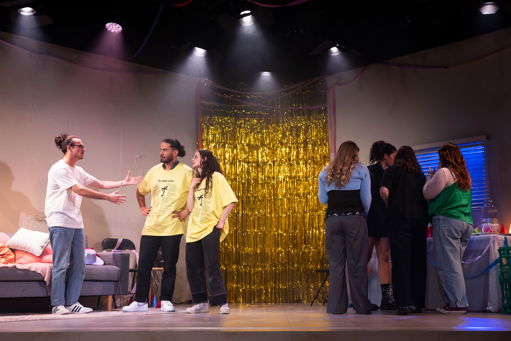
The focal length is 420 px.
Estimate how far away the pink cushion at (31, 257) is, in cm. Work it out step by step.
Edges: (15, 258), (52, 254)
Physical span: about 36.0 cm
Apparent span = sqrt((52 - 15)^2 + (258 - 254)^2) = 37 px
Distance = focal length * physical span / apparent span = 420 * 36.0 / 37 = 408.6 cm
